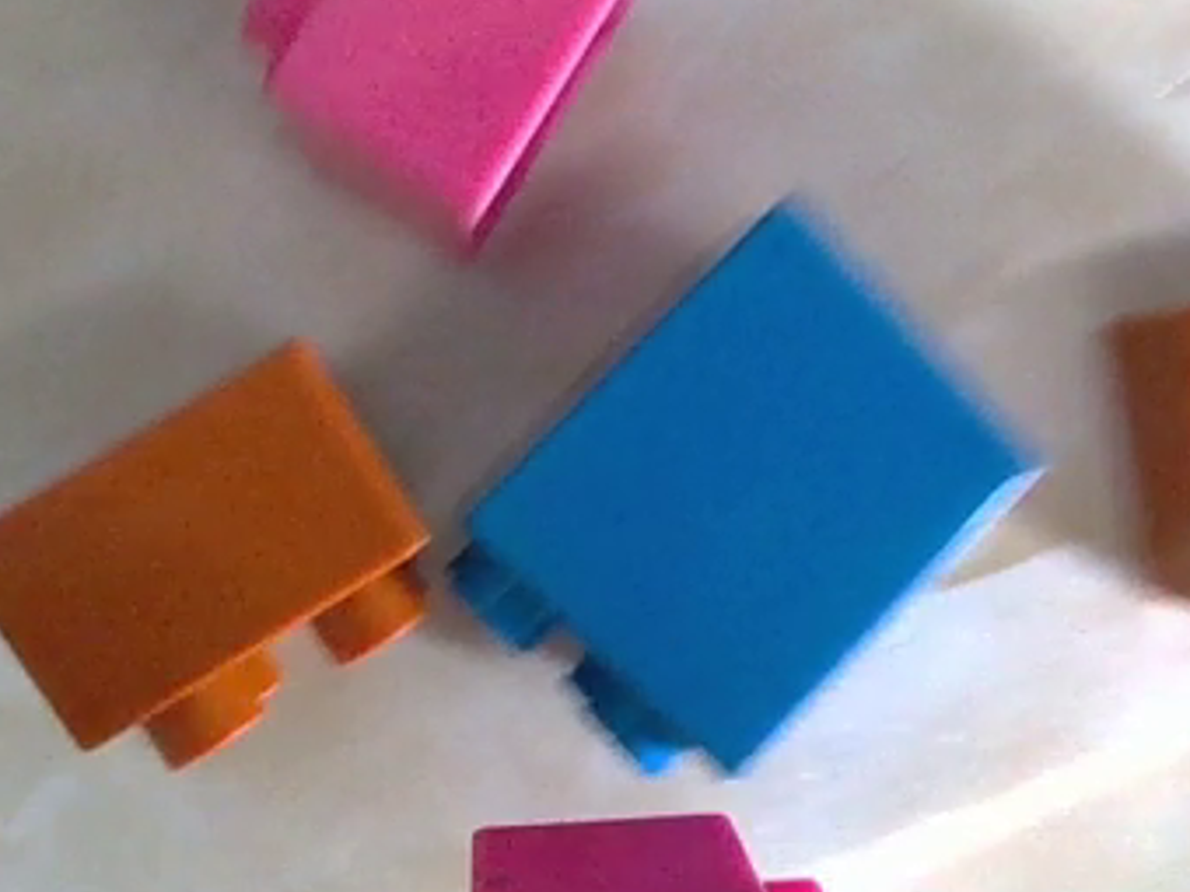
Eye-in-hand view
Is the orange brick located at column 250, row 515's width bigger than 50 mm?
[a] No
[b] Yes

a

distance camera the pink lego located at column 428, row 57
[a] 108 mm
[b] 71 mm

a

